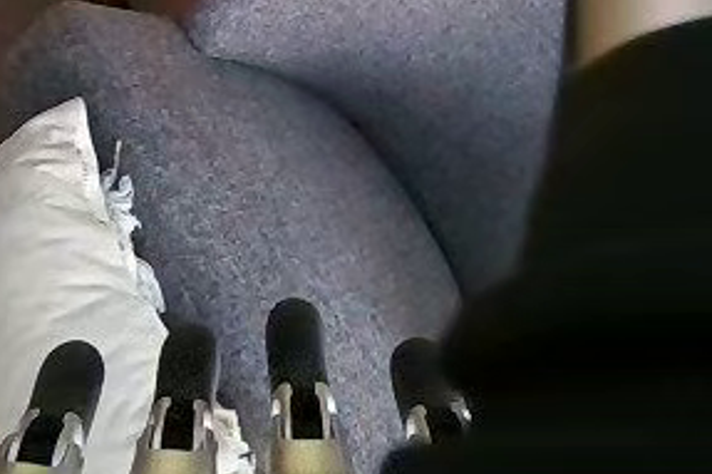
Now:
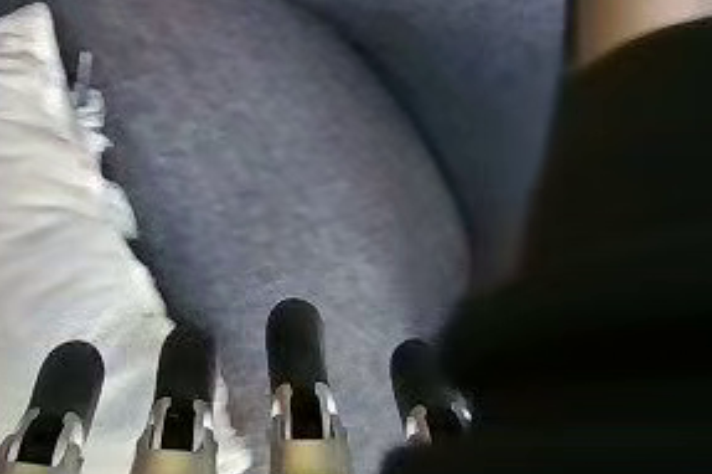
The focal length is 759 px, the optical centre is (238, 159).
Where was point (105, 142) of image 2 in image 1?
[134, 222]
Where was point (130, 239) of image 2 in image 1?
[160, 313]
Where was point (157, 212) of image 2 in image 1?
[186, 287]
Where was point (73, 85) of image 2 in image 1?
[106, 171]
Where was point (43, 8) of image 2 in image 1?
[80, 102]
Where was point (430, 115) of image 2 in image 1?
[420, 185]
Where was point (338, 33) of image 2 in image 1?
[334, 110]
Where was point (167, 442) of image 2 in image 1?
on the gripper
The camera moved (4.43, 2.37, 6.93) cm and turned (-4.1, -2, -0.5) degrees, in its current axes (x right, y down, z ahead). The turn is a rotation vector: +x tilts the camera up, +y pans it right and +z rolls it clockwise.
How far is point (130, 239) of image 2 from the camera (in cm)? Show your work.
In image 1: (160, 313)
Lens distortion: small
With the camera's turn undone = (160, 313) rotated by (4.1, 2, 0.5) degrees = (186, 256)
Disparity in x = 186 − 130 = 56 px
Pixels from centre = 186 − 238 = -52 px
Depth = (focal length × move right − pixels from centre × move ahead) ÷ disparity = (759 × 4.43 − (-52) × 6.93) ÷ 56 = (3362.37 − (-360.36)) ÷ 56 = 3722.73 ÷ 56 = 66.5 cm
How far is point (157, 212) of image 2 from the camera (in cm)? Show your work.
In image 1: (186, 287)
Lens distortion: small
With the camera's turn undone = (186, 287) rotated by (4.1, 2, 0.5) degrees = (212, 231)
Disparity in x = 212 − 157 = 55 px
Pixels from centre = 212 − 238 = -26 px
Depth = (focal length × move right − pixels from centre × move ahead) ÷ disparity = (759 × 4.43 − (-26) × 6.93) ÷ 55 = (3362.37 − (-180.18)) ÷ 55 = 3542.55 ÷ 55 = 64.4 cm
